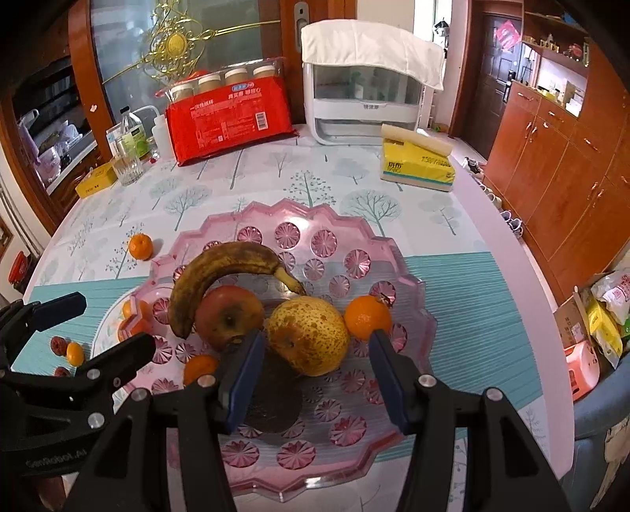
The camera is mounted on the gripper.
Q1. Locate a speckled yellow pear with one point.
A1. column 310, row 338

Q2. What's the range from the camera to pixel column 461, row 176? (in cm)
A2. 42.4

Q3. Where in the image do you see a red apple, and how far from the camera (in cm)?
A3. column 228, row 315, 19.0 cm

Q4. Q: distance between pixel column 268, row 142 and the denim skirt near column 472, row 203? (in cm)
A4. not in view

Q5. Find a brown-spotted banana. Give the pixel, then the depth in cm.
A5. column 211, row 262, 21.6 cm

